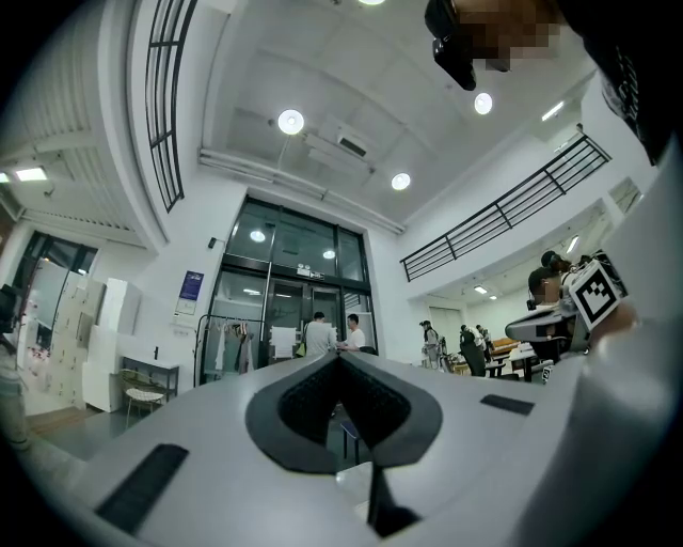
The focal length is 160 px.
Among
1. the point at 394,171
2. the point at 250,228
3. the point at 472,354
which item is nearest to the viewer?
the point at 472,354

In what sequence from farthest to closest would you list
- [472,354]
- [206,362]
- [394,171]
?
[394,171] > [206,362] > [472,354]

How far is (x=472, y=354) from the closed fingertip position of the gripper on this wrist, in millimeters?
2358

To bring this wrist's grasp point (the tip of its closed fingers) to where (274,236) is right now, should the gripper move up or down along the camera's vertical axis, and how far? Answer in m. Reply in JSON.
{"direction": "up", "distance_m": 0.880}

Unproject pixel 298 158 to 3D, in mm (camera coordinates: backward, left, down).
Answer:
(-3501, 1020, -2944)

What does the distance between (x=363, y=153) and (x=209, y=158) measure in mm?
3292

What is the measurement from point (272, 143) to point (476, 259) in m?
5.48

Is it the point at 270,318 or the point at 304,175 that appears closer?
the point at 270,318

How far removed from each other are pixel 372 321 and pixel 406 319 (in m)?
0.94

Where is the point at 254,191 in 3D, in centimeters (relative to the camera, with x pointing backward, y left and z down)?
(-321.2, 192.6, -190.5)

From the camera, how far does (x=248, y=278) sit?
268.6cm

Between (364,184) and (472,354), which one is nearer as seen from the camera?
(472,354)

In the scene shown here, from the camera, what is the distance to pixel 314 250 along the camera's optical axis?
3767mm

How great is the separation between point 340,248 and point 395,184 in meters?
2.23

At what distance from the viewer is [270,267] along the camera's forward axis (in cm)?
290.2

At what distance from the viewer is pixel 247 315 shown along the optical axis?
2.44 m

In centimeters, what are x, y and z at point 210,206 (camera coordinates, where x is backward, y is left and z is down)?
(-245.7, 243.1, -129.7)

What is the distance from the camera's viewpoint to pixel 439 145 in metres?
2.93

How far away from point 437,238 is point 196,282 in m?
5.22

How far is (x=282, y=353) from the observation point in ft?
8.17

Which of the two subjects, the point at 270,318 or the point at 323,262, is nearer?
the point at 270,318

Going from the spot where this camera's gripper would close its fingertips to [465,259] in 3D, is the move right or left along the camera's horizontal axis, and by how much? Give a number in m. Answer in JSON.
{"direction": "right", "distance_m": 2.940}

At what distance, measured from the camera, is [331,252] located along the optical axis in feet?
13.27

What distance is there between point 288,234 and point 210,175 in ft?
7.40

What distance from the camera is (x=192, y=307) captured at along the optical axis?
71.02 inches

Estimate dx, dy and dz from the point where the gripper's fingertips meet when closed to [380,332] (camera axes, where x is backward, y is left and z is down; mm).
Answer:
(-3381, -945, 1272)

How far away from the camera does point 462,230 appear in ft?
10.88
